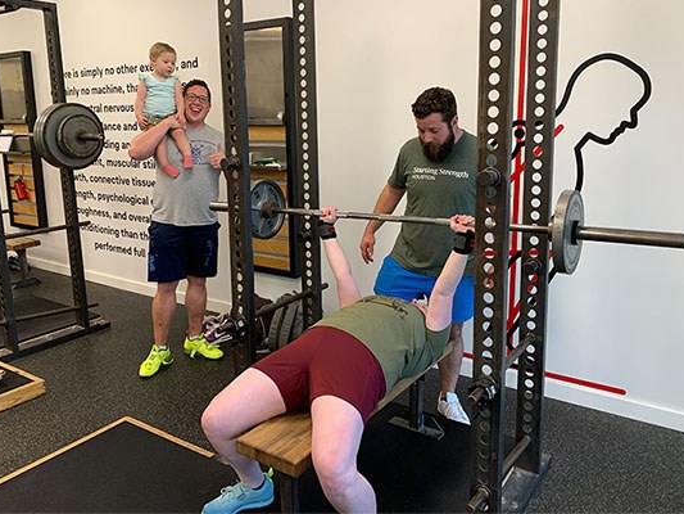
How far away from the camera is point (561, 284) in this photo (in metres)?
2.75

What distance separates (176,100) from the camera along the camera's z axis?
307cm

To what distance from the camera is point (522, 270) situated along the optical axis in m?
2.05

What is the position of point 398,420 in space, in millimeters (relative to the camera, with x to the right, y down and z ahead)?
(240, 695, 2586)

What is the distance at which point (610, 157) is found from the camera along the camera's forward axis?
2.51 m

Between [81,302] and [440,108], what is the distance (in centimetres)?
258

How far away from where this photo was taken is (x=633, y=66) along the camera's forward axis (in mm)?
2399

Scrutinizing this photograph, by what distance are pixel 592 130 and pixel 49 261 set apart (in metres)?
4.61

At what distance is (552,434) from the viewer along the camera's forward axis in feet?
8.30

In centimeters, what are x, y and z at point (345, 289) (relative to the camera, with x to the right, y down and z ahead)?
(1, 12, 224)

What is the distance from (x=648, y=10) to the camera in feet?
7.66

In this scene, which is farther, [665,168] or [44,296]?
[44,296]

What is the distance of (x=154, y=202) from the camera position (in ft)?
10.2

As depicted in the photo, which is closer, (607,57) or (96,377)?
(607,57)

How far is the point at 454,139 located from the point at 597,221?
0.73 m

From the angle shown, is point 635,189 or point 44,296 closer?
point 635,189

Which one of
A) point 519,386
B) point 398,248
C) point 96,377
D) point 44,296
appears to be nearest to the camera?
point 519,386

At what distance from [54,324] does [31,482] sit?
1807 millimetres

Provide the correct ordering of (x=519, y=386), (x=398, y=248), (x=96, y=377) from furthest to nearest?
1. (x=96, y=377)
2. (x=398, y=248)
3. (x=519, y=386)

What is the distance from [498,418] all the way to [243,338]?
0.94 metres

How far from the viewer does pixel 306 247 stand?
2.66 meters

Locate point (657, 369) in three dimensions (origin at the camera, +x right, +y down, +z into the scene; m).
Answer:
(1.32, 0.47, 2.55)

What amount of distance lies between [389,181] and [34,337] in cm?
237
